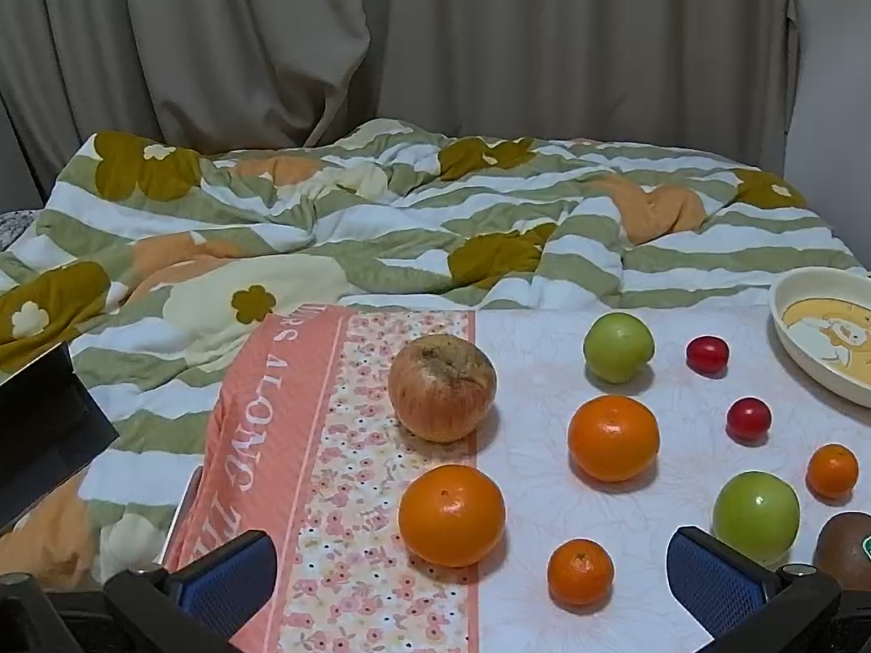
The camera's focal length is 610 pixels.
Rotating the image by a half turn, which half holds the cream plate at pixel (851, 331), right or left?
(A) left
(B) right
(A)

Suppose the green apple at pixel (620, 346) gets bumped leftward in the photo. Does that move it toward the centre?
(A) yes
(B) no
(A)

Held up as a printed transparency and seen from its reverse side, which side of the green apple at pixel (620, 346) would the orange at pixel (453, 507) be on, right or left?
(A) left
(B) right
(B)

Suppose the picture is shown in a mirror. Does the cream plate at pixel (851, 331) then appear on the left?
(A) no
(B) yes
(B)

